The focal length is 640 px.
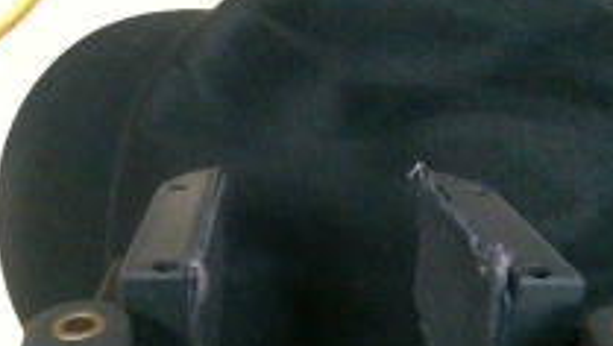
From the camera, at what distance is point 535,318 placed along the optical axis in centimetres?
7.7

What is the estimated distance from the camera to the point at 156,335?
0.245 feet

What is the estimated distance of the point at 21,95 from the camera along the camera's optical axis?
23.1 centimetres

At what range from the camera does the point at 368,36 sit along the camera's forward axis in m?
0.195

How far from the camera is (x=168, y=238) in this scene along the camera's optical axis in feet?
0.271

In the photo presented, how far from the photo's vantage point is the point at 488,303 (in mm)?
80

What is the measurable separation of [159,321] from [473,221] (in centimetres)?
4.5

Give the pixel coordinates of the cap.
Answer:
(544,95)

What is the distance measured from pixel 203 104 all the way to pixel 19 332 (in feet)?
0.313

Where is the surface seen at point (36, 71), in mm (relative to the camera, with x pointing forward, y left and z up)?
(237, 103, 39)

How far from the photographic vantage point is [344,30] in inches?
7.62

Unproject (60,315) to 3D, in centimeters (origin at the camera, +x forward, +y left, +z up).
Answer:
(7.1, 2.8, -1.6)

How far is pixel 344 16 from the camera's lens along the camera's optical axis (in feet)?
0.639
